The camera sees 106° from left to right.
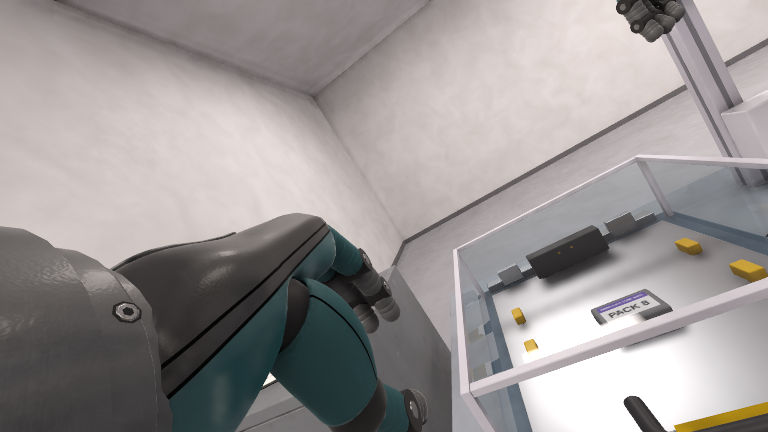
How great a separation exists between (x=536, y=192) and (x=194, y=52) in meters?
4.165

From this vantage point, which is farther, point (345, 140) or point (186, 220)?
point (345, 140)

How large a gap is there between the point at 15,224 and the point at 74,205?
218 millimetres

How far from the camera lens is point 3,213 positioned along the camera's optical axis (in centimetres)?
115.0

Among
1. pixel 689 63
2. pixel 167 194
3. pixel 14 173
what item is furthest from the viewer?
pixel 167 194

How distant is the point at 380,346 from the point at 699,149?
3268 millimetres

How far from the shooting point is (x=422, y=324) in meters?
0.831

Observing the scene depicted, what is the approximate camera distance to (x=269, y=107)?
3.612m

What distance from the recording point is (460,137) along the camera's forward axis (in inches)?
193.76

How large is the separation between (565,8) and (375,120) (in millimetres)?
3216

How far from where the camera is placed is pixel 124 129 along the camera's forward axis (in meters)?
1.781

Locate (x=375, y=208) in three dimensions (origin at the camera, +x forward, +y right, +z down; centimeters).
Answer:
(512.3, -14.9, -13.2)

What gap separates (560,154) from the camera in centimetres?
465.6

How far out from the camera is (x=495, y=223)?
3649 millimetres

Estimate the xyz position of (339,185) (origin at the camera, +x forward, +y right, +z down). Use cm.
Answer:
(425.3, -64.8, -44.4)

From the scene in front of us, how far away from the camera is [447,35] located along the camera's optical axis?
462.6cm

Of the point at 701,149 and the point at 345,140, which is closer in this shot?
the point at 701,149

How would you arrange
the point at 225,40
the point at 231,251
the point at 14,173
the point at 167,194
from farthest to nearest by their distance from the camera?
the point at 225,40 → the point at 167,194 → the point at 14,173 → the point at 231,251

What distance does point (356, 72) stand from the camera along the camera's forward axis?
5038 millimetres

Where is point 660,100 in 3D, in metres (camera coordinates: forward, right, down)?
(4.233, 4.010, -1.675)

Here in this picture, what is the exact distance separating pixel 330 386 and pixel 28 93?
7.531 feet

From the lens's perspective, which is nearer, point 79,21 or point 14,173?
point 14,173

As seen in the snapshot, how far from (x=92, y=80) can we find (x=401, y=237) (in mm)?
4482
